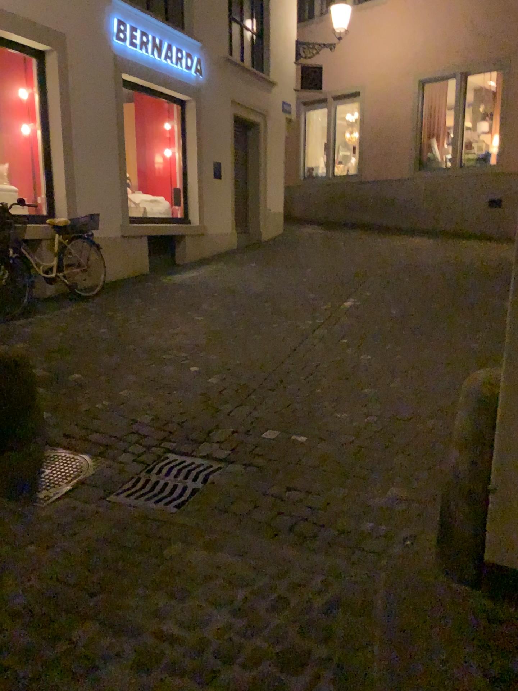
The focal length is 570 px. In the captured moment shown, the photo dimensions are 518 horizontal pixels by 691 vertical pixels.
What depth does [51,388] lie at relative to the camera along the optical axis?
3.88 m

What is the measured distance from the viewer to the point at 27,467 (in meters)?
2.96

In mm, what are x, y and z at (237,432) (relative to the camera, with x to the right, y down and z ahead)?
(-117, 536, 3270)

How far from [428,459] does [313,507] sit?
68 cm

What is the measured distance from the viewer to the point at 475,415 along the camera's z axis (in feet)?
6.00

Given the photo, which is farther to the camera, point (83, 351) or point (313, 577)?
point (83, 351)

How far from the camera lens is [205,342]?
485 centimetres

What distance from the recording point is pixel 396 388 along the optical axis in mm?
3695

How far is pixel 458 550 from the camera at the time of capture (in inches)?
77.2

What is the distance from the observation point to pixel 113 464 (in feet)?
9.75

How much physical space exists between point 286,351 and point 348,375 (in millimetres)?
751

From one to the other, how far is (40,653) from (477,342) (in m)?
3.70

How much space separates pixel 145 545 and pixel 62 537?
0.37m

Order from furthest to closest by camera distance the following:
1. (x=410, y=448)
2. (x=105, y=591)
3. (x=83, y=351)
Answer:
(x=83, y=351) → (x=410, y=448) → (x=105, y=591)

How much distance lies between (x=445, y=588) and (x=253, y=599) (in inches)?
24.5

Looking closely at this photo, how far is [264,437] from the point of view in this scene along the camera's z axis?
318cm

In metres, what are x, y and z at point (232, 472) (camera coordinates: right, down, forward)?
(-0.13, 0.67, 2.84)

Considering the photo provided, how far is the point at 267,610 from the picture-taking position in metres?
1.85

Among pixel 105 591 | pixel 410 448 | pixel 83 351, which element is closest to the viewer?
pixel 105 591

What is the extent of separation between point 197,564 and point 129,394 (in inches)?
73.7

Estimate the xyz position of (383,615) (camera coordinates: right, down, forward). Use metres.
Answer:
(0.39, 0.85, 1.76)

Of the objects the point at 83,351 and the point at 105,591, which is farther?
the point at 83,351
